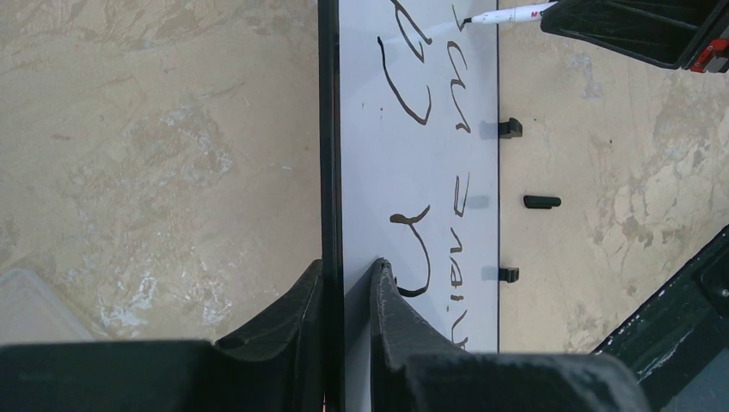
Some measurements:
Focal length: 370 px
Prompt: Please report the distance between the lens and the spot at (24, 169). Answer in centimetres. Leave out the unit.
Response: 31.3

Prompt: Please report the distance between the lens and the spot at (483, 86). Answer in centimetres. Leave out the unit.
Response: 32.4

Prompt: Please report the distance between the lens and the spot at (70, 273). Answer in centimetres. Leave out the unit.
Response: 32.1

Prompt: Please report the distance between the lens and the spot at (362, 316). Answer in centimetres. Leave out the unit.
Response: 13.0

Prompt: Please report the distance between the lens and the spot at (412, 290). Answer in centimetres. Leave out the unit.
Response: 18.0

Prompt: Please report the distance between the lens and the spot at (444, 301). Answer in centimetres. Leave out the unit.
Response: 22.6

